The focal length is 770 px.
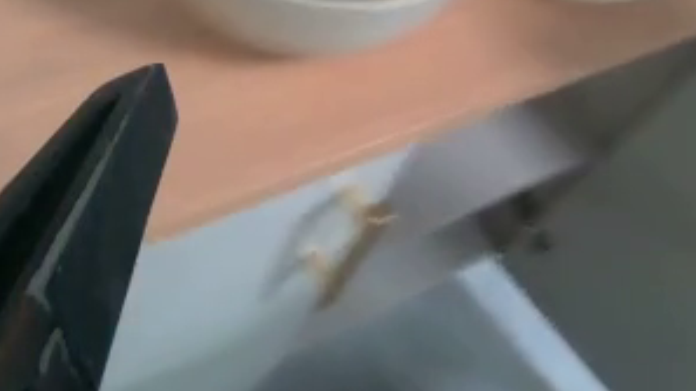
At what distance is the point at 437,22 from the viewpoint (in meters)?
0.331

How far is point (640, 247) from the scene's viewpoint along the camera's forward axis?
33.60 inches

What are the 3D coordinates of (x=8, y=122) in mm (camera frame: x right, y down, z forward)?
(-111, -24, 256)

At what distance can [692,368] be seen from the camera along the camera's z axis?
0.876 meters

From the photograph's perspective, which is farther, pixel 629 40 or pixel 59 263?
pixel 629 40

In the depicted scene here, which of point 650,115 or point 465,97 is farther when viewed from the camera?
point 650,115

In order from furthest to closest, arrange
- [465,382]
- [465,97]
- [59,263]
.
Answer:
[465,382] → [465,97] → [59,263]

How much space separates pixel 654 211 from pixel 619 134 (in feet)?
0.303

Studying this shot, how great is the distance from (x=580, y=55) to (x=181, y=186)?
0.194m

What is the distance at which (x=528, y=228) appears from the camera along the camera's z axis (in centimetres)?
100.6

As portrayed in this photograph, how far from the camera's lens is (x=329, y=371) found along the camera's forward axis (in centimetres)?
101.4

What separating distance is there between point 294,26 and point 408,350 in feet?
2.765

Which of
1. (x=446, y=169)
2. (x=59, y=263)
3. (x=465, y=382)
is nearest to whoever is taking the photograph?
(x=59, y=263)

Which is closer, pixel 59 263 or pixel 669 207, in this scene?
pixel 59 263

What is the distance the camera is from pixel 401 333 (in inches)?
42.09

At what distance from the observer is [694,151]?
730 millimetres

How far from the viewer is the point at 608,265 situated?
0.912m

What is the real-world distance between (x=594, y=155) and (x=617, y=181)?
0.153 ft

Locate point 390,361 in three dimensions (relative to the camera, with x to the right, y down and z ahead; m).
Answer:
(0.059, 0.221, 1.051)

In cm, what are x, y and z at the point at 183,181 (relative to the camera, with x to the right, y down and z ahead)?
(-5.5, -0.5, 26.2)

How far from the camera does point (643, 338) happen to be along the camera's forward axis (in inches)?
36.29

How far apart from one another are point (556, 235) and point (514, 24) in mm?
663

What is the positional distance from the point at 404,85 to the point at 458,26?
0.156 ft
